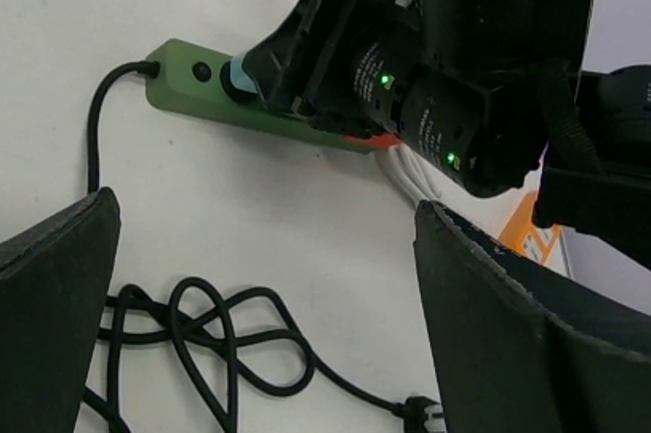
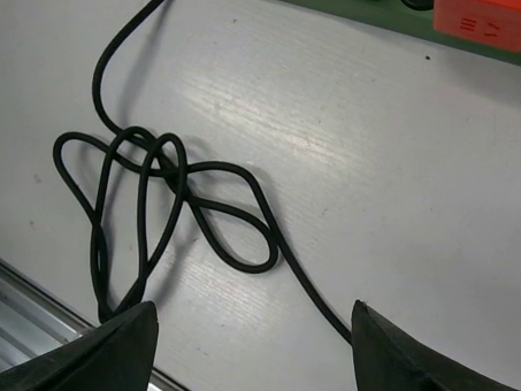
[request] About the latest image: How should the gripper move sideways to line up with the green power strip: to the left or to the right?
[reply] right
